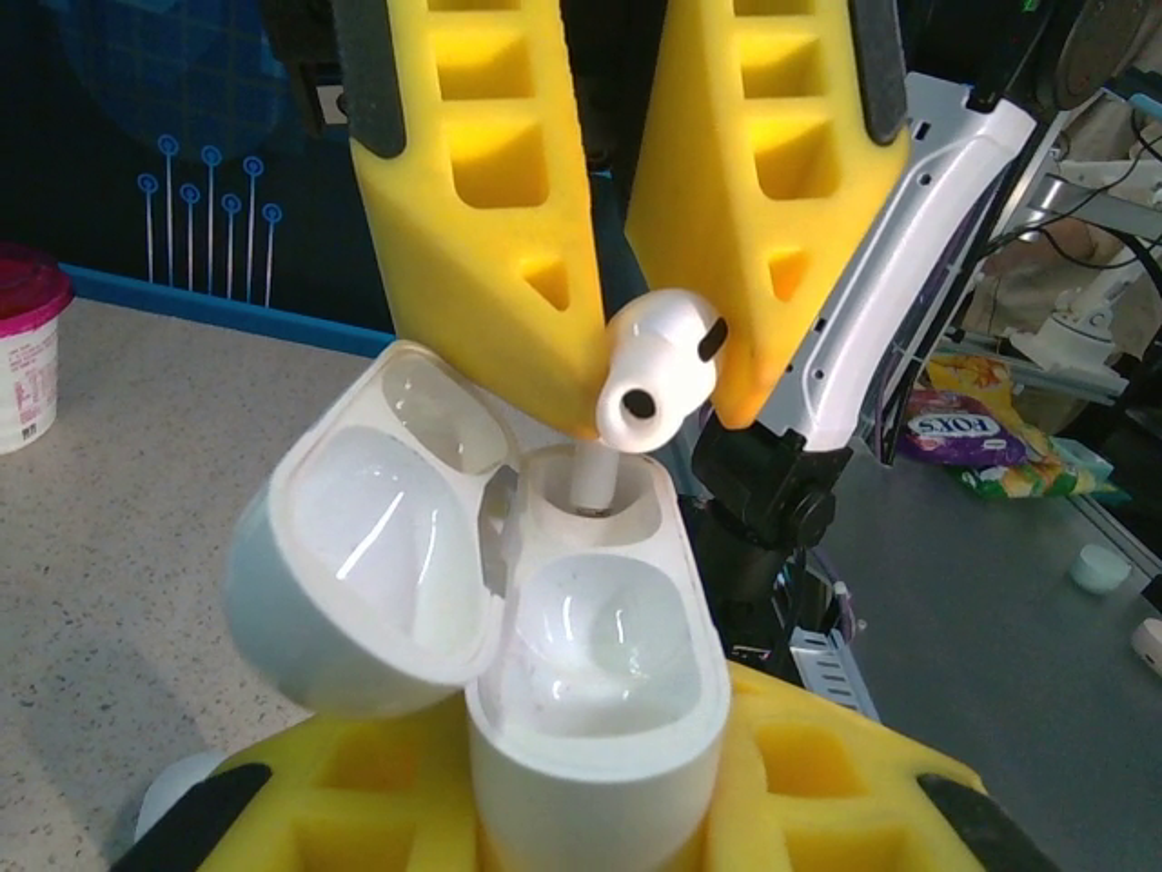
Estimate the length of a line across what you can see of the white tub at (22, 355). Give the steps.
Real span ≈ 11.9 cm
Edge pixels: (37, 251), (37, 438)
Apparent span = 438 − 251 = 187 px
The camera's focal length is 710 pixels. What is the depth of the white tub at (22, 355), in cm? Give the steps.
Depth = focal length × real span / apparent span = 710 × 11.9 / 187 = 45.2 cm
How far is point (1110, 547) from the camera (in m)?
0.734
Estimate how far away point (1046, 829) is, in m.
0.412
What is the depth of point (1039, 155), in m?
0.534
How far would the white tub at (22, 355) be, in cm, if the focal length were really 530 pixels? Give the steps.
Depth = focal length × real span / apparent span = 530 × 11.9 / 187 = 33.7 cm
